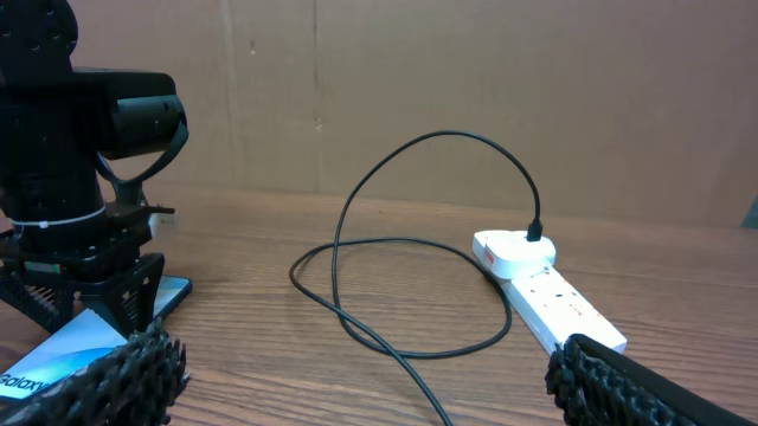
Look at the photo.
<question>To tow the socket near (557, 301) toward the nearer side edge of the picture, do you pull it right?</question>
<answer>yes</answer>
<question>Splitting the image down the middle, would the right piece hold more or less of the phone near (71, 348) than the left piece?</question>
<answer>less</answer>
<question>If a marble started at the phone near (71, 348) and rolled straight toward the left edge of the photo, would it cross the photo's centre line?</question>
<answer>no</answer>
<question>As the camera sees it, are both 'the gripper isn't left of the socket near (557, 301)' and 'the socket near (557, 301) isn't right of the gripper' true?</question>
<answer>no</answer>
